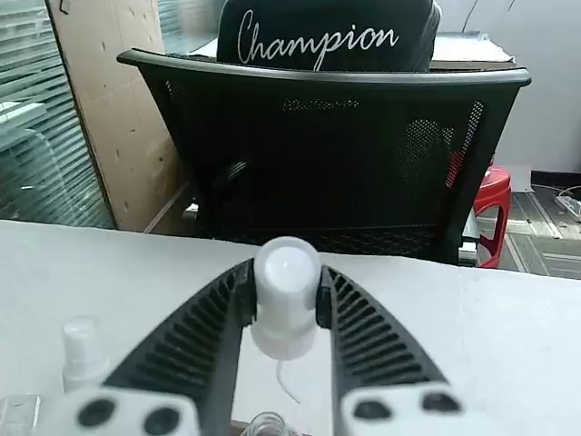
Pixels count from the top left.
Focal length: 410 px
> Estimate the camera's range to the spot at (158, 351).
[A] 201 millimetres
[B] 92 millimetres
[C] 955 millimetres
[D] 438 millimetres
[B] 92 millimetres
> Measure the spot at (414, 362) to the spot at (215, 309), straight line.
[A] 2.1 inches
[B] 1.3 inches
[A] 2.1 inches
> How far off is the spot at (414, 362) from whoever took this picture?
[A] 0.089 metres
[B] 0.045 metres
[A] 0.089 metres
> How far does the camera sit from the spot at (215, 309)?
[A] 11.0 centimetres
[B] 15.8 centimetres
[A] 11.0 centimetres
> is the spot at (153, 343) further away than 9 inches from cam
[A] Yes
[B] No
[B] No
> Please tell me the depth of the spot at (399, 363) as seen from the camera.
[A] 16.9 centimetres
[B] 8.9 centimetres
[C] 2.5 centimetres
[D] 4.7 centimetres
[B] 8.9 centimetres
